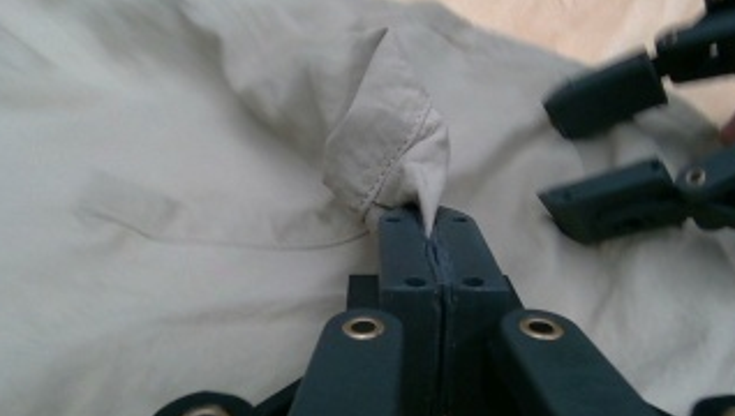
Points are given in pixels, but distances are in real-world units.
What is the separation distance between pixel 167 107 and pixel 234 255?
0.286 feet

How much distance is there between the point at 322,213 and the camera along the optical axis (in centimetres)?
19.3

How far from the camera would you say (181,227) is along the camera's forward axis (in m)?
0.190

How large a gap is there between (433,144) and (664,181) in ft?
0.243

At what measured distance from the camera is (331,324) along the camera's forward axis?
0.074 m

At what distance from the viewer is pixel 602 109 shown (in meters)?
0.201

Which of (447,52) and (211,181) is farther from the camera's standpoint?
(447,52)

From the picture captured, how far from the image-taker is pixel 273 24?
0.783 feet

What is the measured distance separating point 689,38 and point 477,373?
164mm

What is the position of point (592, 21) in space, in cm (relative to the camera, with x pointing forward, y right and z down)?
(28.4, 12.7, -10.5)

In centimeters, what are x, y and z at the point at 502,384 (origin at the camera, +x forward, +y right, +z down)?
(7.3, 2.0, 2.6)

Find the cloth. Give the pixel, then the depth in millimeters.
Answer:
[384, 151], 140 millimeters

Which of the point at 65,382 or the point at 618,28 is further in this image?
the point at 618,28

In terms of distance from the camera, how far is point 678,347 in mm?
160

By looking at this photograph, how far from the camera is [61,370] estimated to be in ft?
0.501

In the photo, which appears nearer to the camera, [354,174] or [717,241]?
[354,174]

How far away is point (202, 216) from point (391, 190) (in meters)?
0.089

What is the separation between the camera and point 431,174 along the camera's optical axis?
0.131 meters
